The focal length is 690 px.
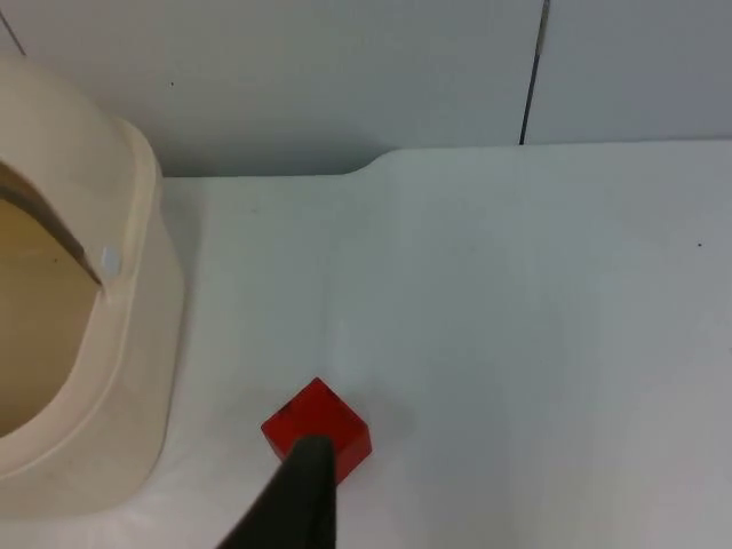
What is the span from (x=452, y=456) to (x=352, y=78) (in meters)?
0.310

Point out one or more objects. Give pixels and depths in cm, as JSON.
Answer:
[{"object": "red block", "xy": [333, 424], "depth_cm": 44.1}]

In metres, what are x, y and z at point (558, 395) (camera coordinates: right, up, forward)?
(0.137, -0.071, 0.495)

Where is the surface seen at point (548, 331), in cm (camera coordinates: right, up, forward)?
(13.8, -2.8, 52.5)

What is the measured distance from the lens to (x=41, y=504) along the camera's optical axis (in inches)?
16.74

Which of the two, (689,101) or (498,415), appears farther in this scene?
(689,101)

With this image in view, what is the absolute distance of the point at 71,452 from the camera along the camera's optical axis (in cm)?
36.4

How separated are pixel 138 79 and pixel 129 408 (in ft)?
0.974

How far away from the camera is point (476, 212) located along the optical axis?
0.594 meters

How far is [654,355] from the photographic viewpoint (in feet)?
1.668

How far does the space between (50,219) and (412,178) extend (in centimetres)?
33.5

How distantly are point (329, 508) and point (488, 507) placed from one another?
0.385 metres

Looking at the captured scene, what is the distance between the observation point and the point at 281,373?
1.703 feet

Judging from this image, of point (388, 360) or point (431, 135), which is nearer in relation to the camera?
point (388, 360)

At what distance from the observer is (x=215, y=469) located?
482 mm

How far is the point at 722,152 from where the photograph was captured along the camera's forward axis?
613 millimetres

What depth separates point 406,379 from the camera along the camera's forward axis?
51.0 cm

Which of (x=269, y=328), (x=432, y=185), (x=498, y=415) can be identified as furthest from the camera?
(x=432, y=185)
